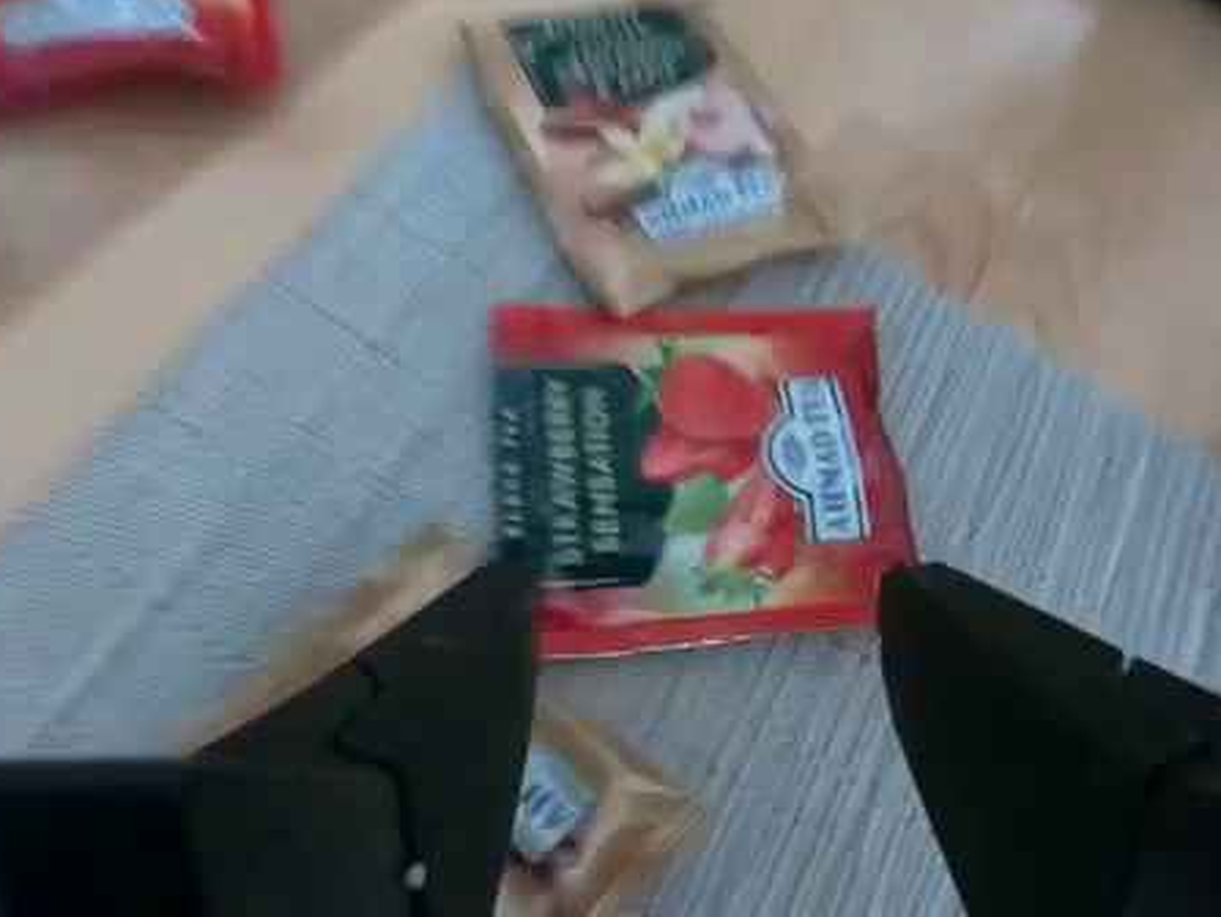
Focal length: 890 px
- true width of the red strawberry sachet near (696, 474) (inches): 2.9
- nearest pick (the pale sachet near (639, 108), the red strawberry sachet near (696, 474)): red strawberry sachet
